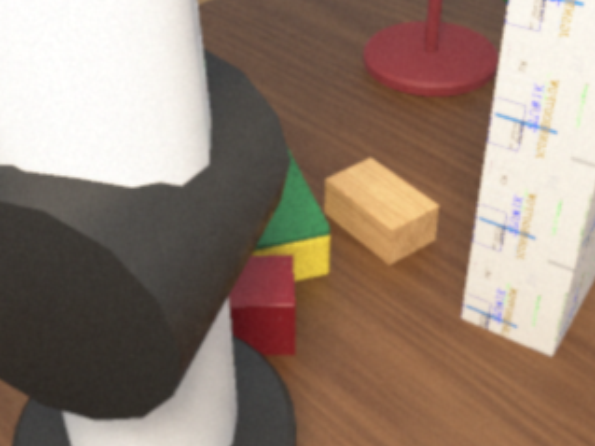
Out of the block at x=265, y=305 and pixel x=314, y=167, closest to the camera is the block at x=265, y=305.
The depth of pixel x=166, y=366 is 29.9 cm.
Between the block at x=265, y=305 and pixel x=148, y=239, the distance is 20.5 cm.
